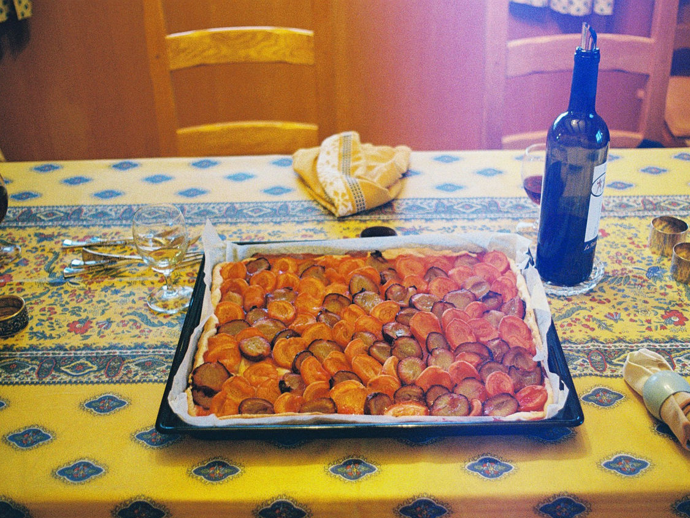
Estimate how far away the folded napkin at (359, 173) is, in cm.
146.5
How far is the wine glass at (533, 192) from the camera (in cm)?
126.3
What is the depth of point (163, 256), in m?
1.099
